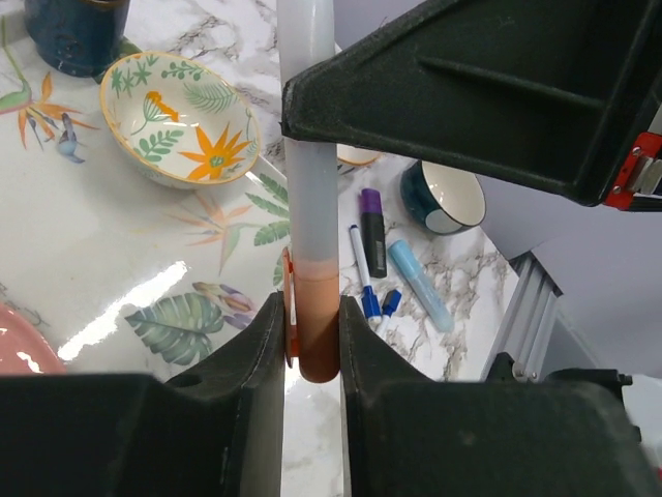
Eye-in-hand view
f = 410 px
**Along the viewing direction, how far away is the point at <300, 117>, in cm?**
~10.0 cm.

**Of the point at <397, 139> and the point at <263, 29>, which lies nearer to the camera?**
The point at <397, 139>.

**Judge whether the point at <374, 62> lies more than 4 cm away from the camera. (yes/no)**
Yes.

